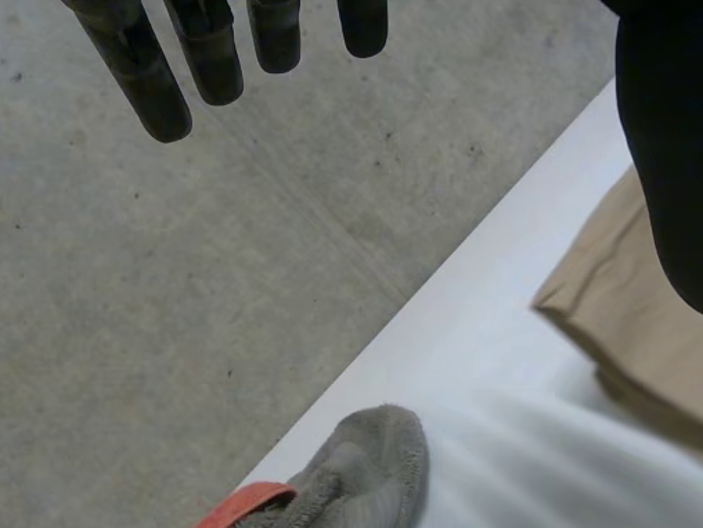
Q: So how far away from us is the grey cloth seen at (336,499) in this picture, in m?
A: 0.353 metres
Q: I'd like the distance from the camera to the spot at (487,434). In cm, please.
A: 34.1 centimetres
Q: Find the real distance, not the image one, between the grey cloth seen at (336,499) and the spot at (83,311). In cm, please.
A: 39.6 centimetres
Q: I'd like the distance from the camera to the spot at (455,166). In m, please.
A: 0.716 metres
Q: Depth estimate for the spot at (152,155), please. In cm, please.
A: 62.6 centimetres
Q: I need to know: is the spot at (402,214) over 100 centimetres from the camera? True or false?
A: false
